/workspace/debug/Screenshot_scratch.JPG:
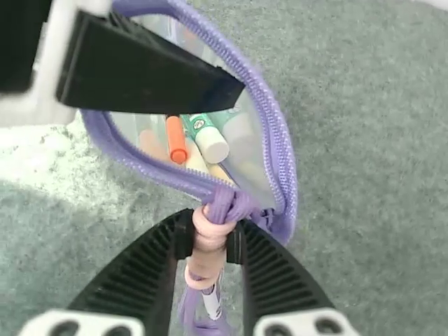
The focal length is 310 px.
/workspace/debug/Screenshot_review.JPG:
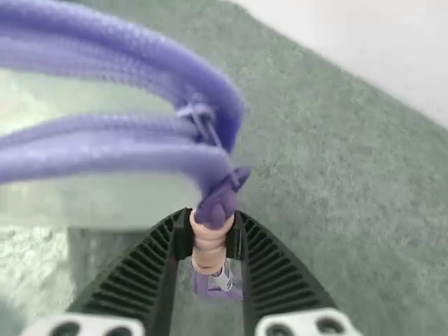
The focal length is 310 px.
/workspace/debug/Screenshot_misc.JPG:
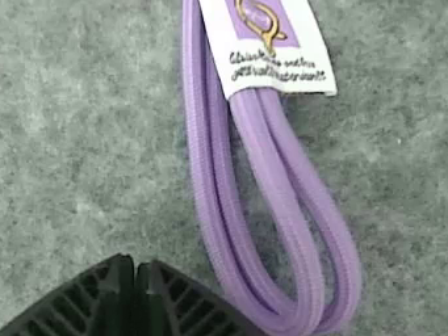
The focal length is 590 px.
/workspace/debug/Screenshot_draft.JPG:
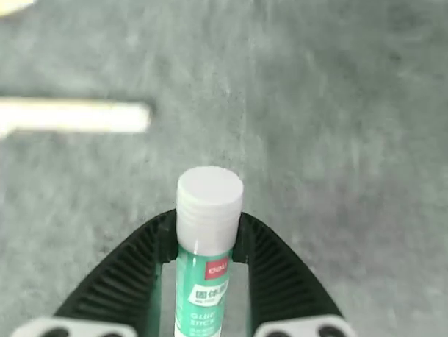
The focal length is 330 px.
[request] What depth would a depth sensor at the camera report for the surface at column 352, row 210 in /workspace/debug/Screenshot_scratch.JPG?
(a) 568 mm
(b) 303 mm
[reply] b
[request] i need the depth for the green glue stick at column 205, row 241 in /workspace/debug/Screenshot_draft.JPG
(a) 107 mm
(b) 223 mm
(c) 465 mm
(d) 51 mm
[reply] a
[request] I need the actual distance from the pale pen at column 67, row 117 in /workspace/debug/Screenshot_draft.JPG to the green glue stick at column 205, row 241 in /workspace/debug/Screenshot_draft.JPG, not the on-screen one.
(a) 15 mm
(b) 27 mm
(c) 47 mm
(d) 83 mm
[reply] d
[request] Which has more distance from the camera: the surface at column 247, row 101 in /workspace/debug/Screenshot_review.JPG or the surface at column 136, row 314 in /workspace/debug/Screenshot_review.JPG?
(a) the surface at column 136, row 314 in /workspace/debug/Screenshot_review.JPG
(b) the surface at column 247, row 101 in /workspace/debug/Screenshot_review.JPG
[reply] b
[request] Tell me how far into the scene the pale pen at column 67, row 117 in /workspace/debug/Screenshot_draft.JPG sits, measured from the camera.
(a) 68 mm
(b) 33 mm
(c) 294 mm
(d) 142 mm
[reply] d
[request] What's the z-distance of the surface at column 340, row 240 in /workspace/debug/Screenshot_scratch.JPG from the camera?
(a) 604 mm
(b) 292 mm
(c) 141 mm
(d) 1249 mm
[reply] b
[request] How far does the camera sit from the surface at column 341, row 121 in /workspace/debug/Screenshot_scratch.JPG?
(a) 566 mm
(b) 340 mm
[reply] b
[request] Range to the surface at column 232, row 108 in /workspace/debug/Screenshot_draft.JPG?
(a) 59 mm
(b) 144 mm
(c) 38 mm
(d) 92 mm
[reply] b
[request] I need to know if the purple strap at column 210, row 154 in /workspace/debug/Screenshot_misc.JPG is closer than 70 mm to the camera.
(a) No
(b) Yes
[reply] a
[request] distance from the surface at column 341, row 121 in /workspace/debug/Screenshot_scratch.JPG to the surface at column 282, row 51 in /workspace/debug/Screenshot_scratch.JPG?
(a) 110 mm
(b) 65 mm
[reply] a
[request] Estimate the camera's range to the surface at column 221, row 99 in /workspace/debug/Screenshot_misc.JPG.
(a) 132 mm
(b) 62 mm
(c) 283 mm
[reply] a
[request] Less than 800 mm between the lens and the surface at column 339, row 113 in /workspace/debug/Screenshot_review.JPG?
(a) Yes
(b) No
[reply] a
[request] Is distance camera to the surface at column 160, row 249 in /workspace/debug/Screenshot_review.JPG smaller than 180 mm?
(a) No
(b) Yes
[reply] b
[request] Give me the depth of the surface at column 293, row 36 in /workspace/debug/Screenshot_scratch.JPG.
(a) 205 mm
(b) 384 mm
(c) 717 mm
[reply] b
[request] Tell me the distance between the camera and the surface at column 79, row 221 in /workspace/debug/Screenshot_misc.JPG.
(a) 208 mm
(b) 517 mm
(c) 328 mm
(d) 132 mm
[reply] d
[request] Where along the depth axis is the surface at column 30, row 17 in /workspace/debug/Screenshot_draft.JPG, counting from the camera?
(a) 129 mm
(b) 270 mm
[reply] a
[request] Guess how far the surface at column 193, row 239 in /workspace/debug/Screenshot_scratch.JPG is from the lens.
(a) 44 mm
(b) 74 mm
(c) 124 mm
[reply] c
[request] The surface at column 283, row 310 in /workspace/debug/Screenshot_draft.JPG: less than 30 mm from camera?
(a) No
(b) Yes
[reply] a
